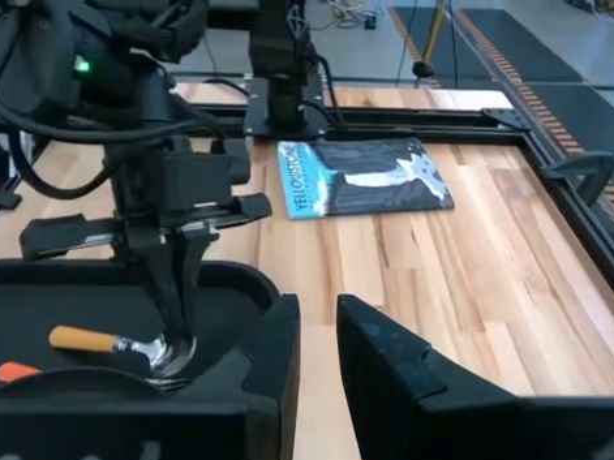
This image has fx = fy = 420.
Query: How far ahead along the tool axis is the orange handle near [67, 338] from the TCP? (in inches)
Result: Roughly 9.3 in.
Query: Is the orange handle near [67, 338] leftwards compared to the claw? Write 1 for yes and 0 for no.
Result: 1
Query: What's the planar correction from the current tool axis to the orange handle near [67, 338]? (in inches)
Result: Left 8.3 in / down 6.7 in.
